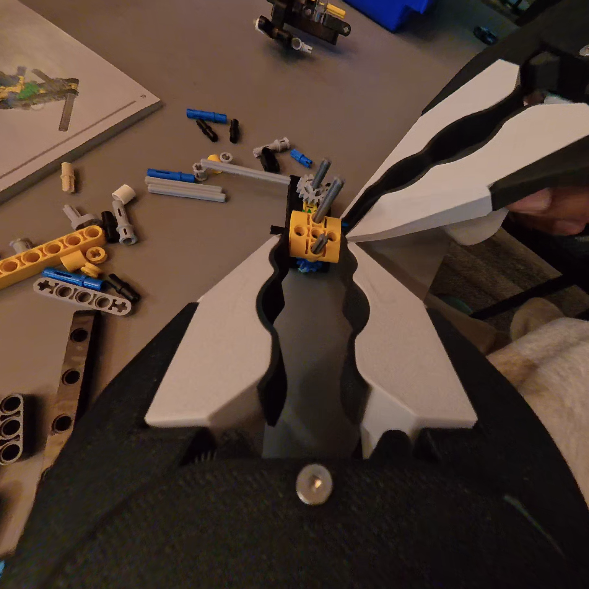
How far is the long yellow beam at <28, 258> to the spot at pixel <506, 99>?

~0.213m.

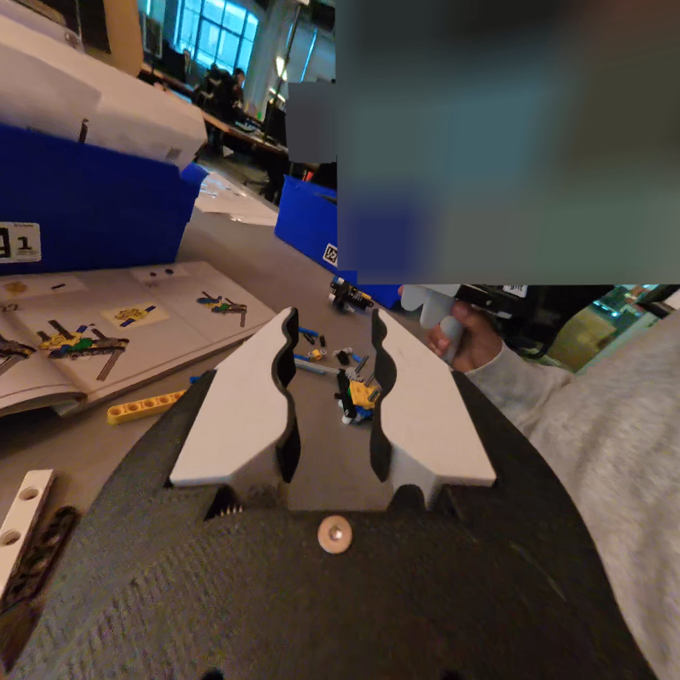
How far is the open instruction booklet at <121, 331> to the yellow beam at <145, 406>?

~0.074m.

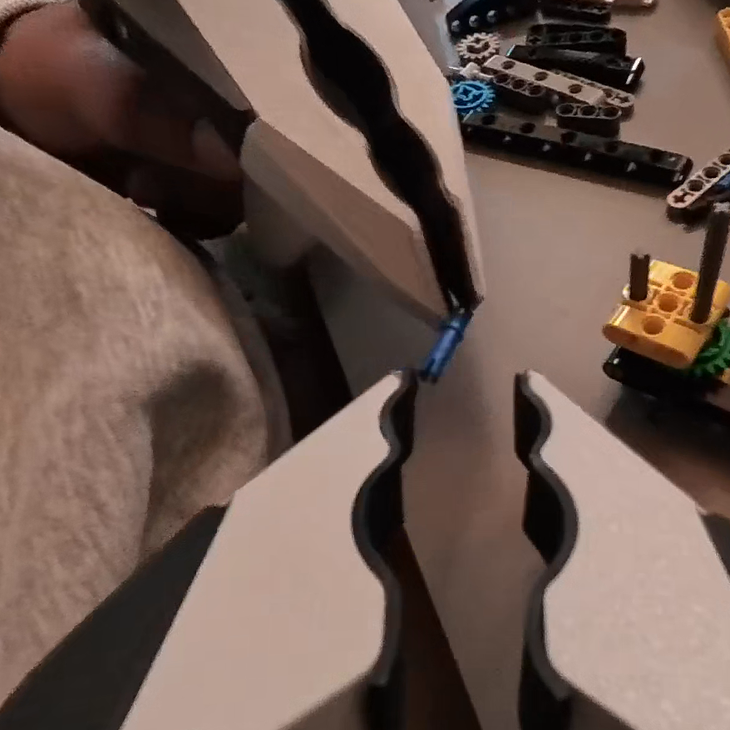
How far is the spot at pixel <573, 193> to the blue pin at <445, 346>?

~0.101m.

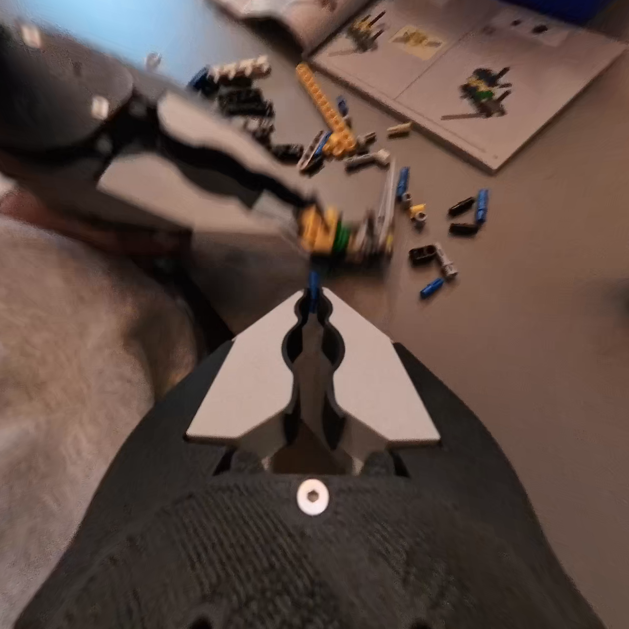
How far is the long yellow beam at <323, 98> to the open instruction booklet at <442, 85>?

~0.090m.

